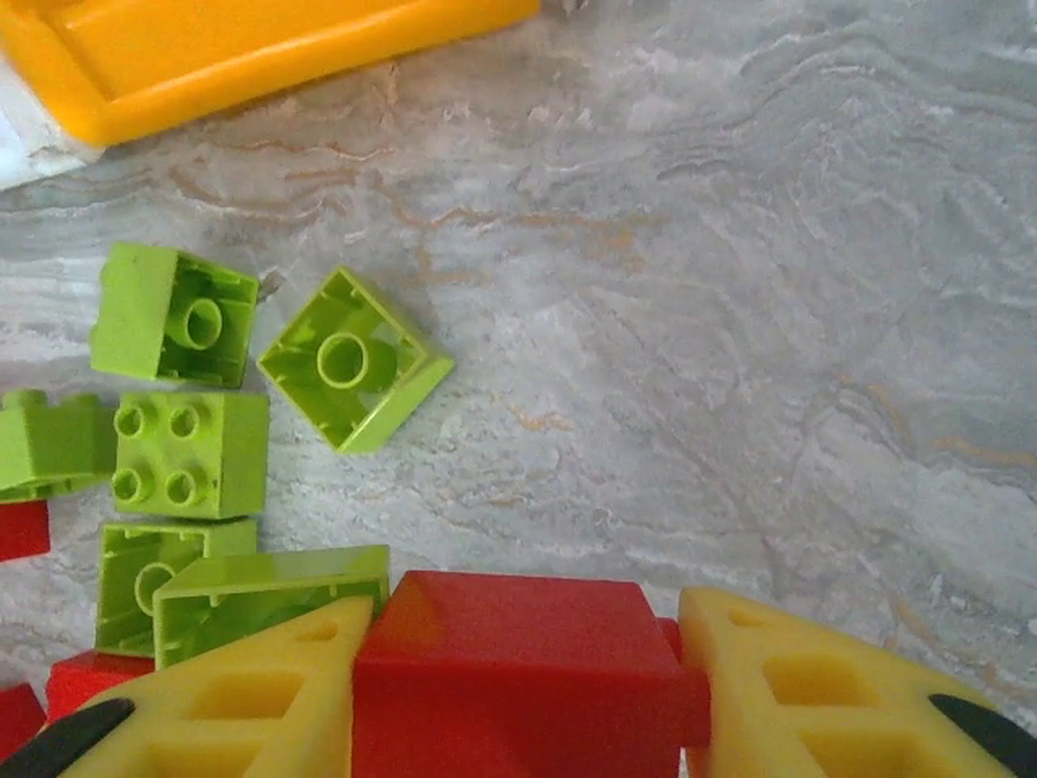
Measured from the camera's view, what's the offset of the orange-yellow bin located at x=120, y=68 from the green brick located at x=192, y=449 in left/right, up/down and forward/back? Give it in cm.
1.0cm left, then 8.9cm up, then 1.3cm back.

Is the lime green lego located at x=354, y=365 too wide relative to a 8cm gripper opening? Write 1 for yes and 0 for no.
0

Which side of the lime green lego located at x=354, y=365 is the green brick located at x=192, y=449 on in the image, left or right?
Left.

